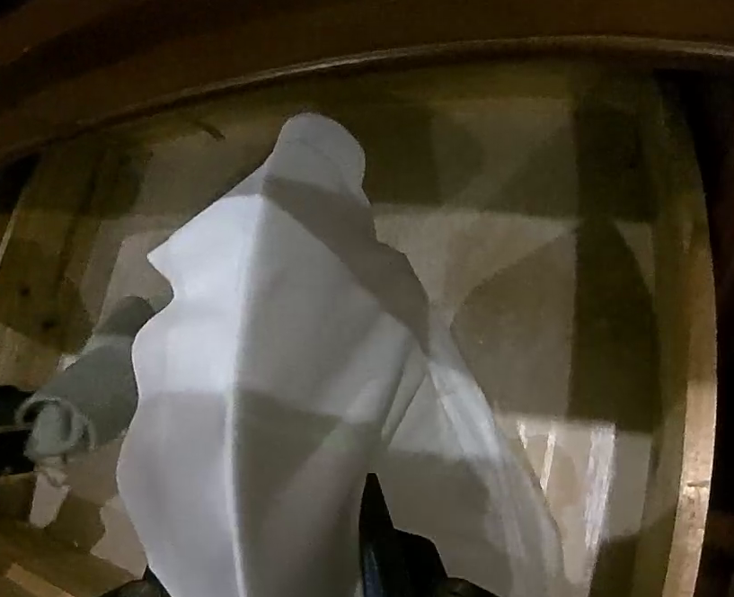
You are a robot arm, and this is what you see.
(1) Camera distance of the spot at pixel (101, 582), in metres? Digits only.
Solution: 0.212
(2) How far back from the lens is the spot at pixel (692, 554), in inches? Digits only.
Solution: 4.8
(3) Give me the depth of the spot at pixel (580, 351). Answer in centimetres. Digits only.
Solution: 21.9
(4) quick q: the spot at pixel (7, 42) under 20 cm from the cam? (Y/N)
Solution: Y
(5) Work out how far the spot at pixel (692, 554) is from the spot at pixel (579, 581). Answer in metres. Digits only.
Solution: 0.076
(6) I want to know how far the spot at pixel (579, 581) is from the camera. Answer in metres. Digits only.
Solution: 0.186
